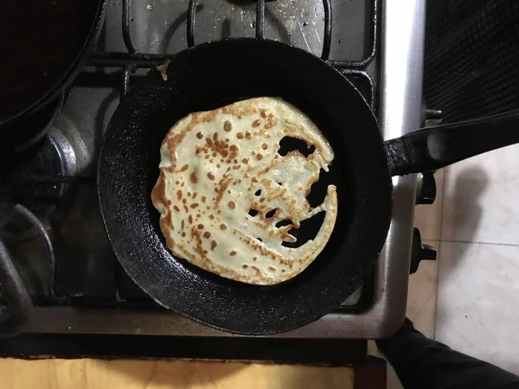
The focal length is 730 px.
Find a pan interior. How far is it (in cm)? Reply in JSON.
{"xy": [215, 91], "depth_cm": 69.9}
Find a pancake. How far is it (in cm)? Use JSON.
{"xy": [243, 191], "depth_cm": 69.5}
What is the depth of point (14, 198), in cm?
67.7
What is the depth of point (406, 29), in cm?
67.9
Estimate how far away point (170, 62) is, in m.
0.65
